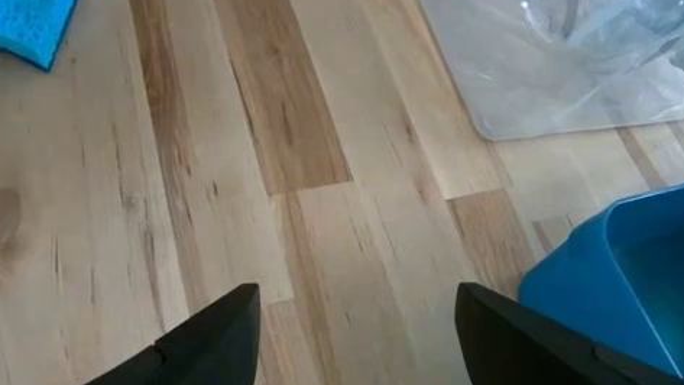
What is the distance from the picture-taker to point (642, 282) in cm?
24.6

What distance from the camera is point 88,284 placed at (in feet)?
0.586

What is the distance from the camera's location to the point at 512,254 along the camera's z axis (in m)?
0.236

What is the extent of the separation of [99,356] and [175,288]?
3.7 cm

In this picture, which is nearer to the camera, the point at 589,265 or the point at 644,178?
the point at 589,265

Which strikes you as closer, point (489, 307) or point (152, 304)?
point (489, 307)

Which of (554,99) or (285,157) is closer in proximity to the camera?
(285,157)

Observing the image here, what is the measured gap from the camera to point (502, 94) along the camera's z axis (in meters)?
0.284

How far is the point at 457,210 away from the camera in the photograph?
9.46 inches

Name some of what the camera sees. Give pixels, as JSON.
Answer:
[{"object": "clear bin", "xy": [574, 47]}]

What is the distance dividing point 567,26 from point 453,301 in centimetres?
12.9

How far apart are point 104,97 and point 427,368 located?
19.1cm

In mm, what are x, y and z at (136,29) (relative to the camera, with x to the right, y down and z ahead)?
(-106, -83, 241)

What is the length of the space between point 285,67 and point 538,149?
0.491ft

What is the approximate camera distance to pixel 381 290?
0.209m

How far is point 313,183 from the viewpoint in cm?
22.6

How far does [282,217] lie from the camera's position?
21.3 centimetres

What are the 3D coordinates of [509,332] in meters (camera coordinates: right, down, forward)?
(0.029, 0.024, 0.082)
